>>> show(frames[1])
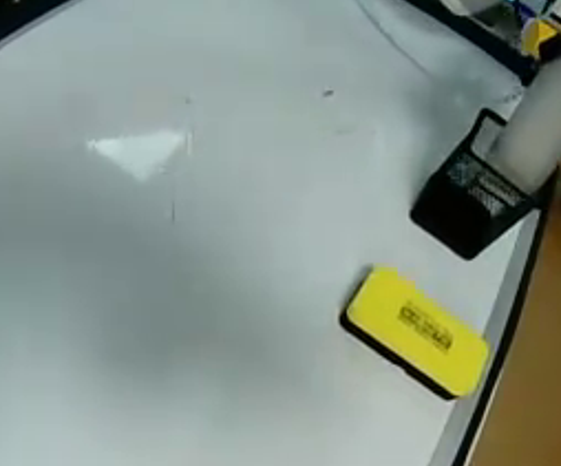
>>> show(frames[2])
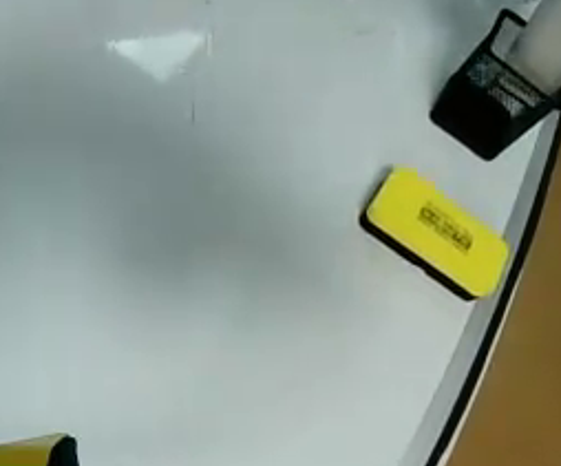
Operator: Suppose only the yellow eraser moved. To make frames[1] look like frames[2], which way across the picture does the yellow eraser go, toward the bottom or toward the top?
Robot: toward the top
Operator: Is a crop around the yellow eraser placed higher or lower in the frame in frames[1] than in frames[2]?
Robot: lower
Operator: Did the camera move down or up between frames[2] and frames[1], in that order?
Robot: up
